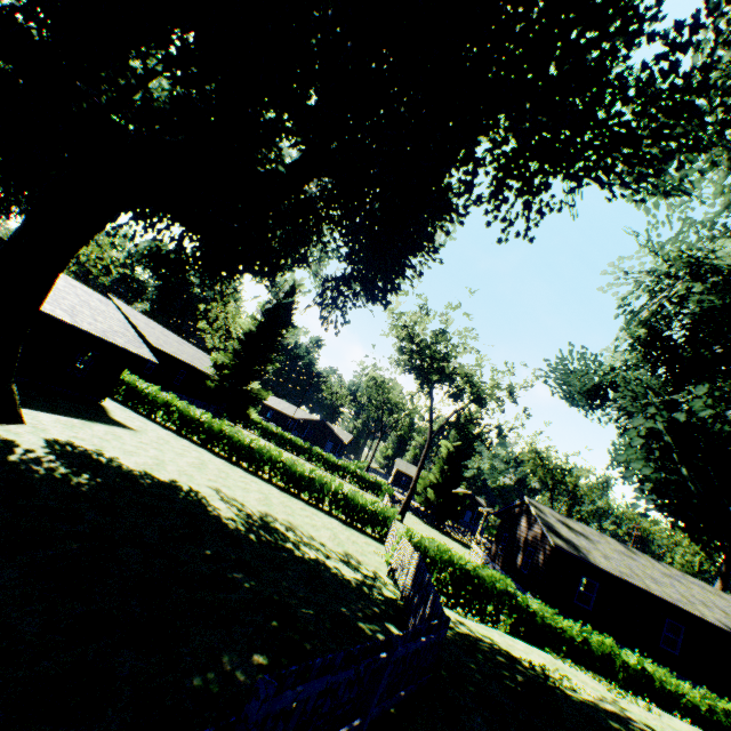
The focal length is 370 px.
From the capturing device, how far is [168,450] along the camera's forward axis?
18.8 metres

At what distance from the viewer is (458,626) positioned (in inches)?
417

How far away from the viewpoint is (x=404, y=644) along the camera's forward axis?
5.29m

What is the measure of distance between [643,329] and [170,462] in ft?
77.3

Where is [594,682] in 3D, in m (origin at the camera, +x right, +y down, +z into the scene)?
(6.54, 9.06, 10.45)

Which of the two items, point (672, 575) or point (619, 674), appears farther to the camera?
point (672, 575)

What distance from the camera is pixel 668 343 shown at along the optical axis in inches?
688

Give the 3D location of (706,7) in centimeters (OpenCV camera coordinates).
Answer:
(850, -892, 911)

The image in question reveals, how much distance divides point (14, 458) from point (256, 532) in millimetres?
7461

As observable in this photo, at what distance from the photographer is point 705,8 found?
9125 millimetres

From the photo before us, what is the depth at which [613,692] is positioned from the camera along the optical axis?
10.1m

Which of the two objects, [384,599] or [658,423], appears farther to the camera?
[658,423]

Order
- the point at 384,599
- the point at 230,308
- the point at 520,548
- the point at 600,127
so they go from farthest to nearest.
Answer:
1. the point at 230,308
2. the point at 520,548
3. the point at 384,599
4. the point at 600,127

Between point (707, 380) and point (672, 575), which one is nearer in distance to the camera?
point (707, 380)

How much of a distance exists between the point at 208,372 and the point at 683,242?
4091 cm

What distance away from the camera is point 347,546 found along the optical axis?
691 inches

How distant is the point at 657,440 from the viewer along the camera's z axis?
629 inches

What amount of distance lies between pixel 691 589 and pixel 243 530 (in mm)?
28778

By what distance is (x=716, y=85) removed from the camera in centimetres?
1013

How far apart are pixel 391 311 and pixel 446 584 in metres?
27.1

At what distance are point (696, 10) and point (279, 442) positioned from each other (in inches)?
1935

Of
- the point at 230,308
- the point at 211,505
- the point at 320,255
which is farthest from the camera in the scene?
the point at 230,308

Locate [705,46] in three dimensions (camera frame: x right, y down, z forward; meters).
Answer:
(9.34, -8.78, 10.05)
